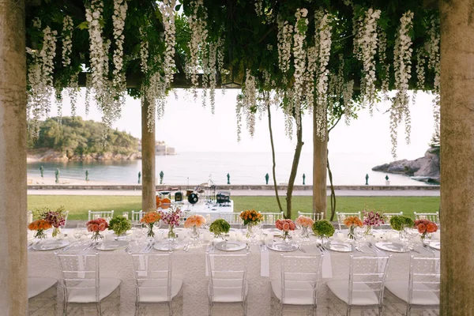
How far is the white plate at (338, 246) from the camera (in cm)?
353.5
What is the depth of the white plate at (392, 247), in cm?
352.9
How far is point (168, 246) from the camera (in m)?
3.494
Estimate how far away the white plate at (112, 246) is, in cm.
349.0
